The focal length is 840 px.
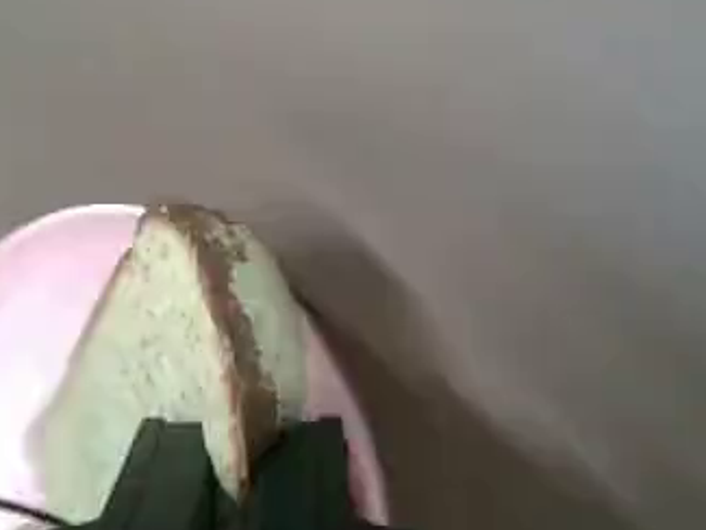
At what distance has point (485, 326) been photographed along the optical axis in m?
0.24

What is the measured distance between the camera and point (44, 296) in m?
0.30

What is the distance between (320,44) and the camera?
0.864 ft

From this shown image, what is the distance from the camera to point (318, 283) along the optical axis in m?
0.27

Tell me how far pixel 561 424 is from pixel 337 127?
10.9 cm

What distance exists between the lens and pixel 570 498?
23.1cm

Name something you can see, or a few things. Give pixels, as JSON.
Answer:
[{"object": "bread slice", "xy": [164, 337]}]

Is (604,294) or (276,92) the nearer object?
(604,294)

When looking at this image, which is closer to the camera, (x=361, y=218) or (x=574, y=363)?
(x=574, y=363)

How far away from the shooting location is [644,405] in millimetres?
222

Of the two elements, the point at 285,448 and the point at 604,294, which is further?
the point at 604,294

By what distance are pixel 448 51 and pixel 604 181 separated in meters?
0.06

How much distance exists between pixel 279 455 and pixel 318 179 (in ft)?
0.47

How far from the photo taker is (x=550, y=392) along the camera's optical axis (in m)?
0.23

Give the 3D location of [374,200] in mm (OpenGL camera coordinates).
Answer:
(6, 20, -256)

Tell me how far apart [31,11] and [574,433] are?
25.4cm

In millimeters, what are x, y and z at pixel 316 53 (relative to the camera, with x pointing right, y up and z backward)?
(-12, 68, -264)

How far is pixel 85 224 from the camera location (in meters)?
0.28
